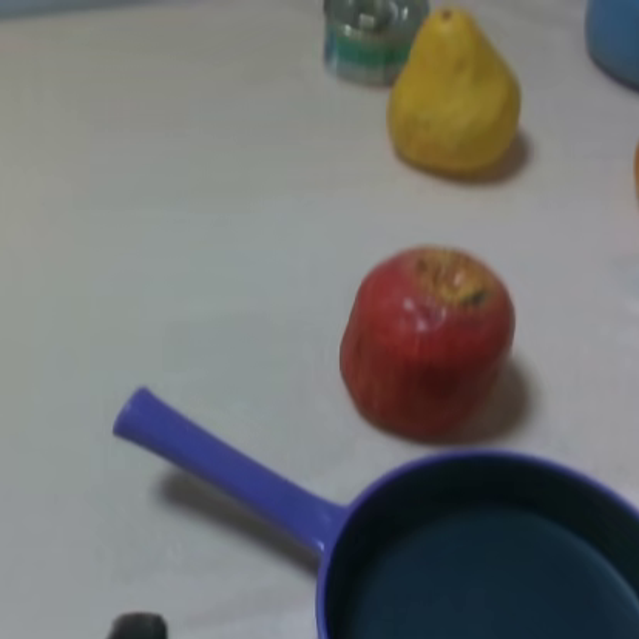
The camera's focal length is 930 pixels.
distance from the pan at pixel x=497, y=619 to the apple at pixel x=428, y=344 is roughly eleven centimetres
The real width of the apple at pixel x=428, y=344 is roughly seven centimetres.
